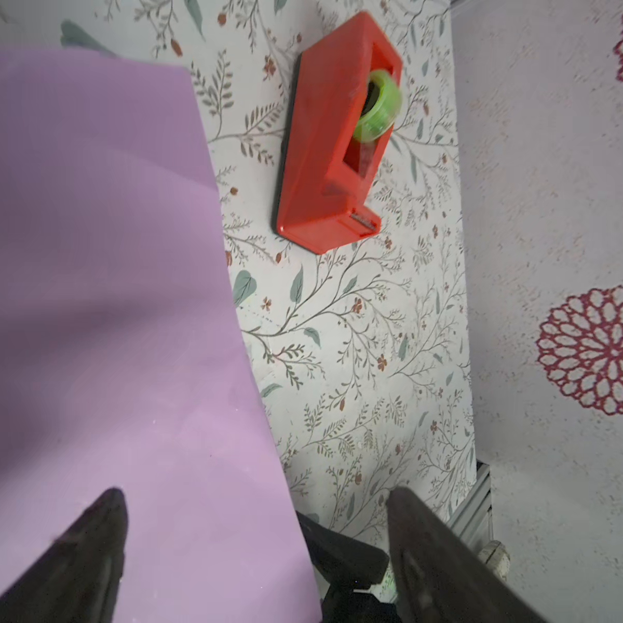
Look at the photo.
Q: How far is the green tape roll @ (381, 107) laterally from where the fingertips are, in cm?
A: right 9.1
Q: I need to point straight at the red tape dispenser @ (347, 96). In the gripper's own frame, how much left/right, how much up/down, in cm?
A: right 6.6 and up 10.3
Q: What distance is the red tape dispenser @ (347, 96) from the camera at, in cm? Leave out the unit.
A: 25.2
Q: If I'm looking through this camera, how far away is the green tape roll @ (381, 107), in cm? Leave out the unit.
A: 25.3
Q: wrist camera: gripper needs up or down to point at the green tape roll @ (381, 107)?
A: up
